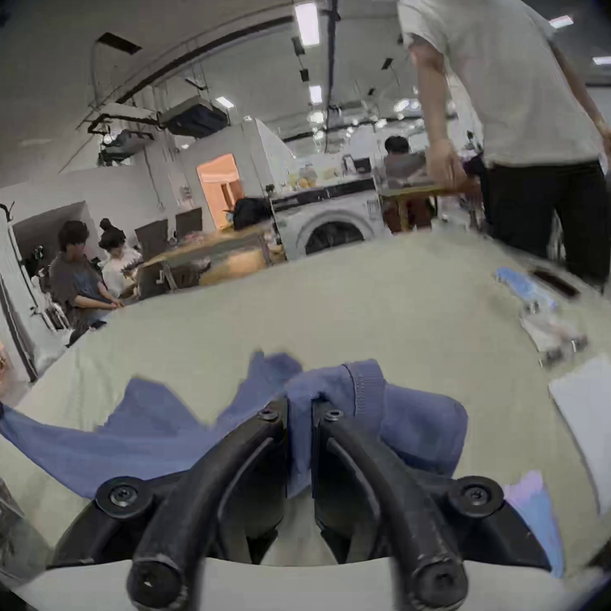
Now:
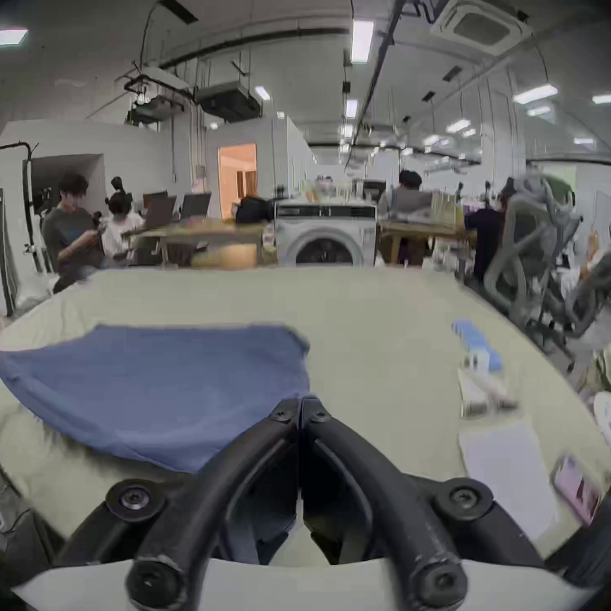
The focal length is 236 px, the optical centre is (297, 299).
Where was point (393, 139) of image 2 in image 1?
[364, 114]
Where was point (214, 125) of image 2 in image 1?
[186, 146]
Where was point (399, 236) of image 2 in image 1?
[404, 200]
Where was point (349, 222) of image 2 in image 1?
[350, 199]
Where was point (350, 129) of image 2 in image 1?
[320, 115]
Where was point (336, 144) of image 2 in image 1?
[310, 133]
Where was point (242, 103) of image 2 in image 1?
[208, 115]
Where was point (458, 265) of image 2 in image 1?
[468, 217]
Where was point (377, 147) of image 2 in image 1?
[351, 125]
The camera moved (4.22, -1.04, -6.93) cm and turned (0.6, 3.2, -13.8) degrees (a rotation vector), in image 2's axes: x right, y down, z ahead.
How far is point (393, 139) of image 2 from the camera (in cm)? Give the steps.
Match in image 1: (364, 114)
Lens distortion: too large to triangulate
Estimated depth ~ 557.4 cm
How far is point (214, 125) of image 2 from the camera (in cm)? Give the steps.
Match in image 1: (186, 146)
Lens distortion: too large to triangulate
Estimated depth ~ 467.8 cm
